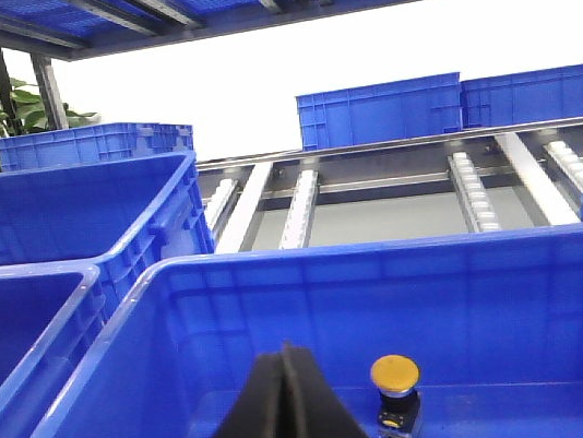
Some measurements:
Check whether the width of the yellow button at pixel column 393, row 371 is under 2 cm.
No.
